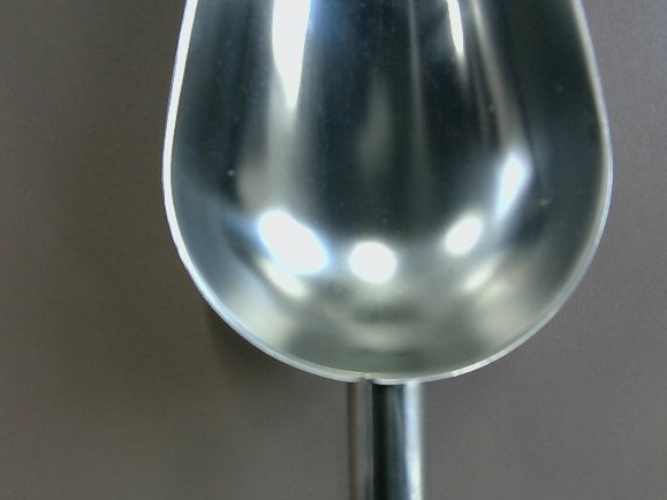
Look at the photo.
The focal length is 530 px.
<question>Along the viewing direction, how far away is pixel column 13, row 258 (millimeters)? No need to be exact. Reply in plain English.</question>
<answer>I'd say 166 millimetres.</answer>
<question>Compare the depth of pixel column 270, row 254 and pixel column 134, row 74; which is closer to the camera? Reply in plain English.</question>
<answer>I'd say pixel column 270, row 254.</answer>
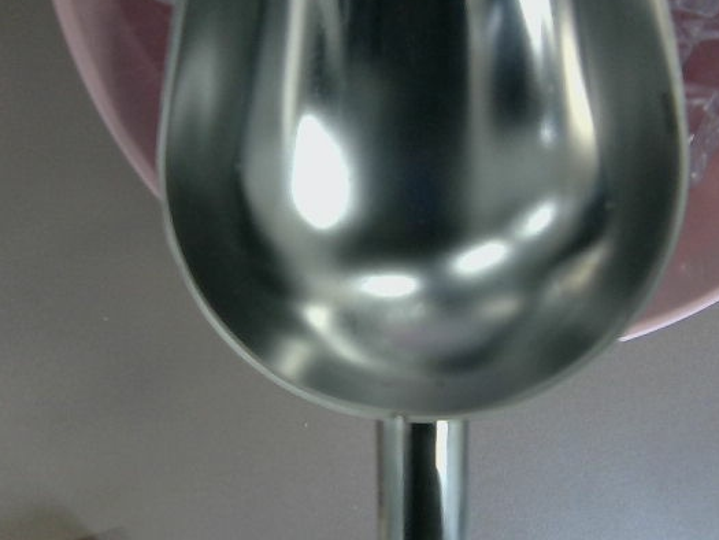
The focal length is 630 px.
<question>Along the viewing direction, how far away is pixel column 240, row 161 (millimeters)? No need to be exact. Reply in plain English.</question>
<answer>I'd say 131 millimetres.</answer>
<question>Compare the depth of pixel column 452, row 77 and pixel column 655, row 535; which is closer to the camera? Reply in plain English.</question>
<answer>I'd say pixel column 452, row 77.</answer>
